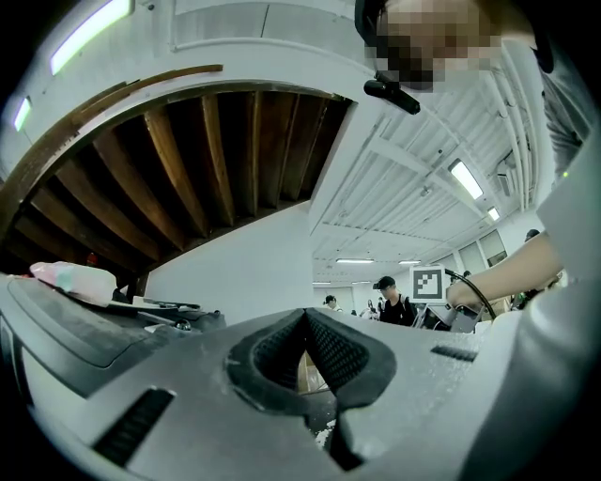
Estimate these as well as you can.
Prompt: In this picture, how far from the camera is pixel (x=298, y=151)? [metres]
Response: 1.177 m

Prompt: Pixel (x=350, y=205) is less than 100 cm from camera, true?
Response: no

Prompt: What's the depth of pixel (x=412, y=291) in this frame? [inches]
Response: 8.3 in

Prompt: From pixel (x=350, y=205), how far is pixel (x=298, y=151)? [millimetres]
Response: 1337 mm

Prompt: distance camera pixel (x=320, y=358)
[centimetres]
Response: 8.2 cm

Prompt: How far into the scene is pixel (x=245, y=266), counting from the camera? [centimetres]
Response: 137.9 cm

